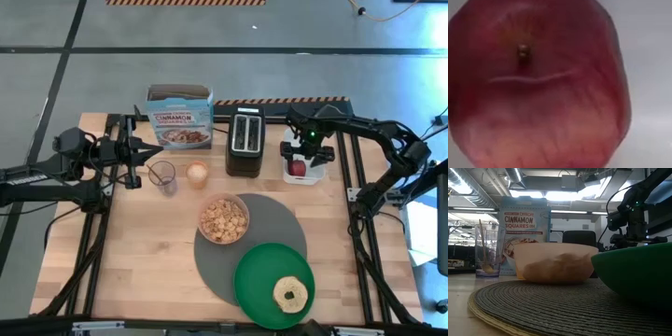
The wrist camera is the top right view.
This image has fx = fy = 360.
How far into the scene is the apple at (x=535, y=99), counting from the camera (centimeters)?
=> about 10.2 centimeters
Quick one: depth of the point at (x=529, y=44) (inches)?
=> about 4.2 inches
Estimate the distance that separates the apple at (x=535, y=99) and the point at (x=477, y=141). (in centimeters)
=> about 2.2 centimeters
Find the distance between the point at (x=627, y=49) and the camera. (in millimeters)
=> about 158 millimeters
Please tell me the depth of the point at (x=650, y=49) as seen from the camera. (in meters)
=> about 0.158 meters
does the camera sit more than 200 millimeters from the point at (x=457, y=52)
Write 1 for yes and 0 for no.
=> 0
